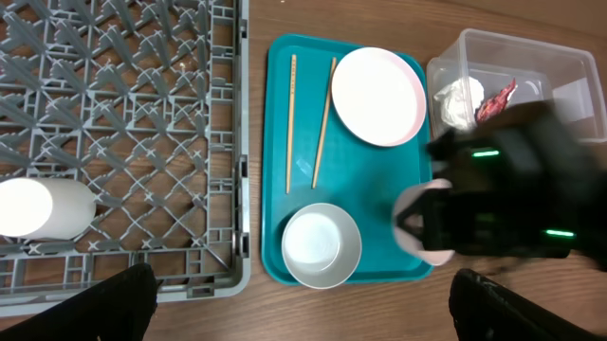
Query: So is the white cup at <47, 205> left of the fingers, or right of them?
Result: Left.
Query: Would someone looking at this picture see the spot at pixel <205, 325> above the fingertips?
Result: No.
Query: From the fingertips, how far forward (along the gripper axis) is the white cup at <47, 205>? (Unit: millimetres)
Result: 188mm.
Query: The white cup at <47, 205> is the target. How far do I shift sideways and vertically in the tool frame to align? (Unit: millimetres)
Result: 257mm left, 93mm down.
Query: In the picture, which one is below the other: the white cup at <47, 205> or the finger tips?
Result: The finger tips.
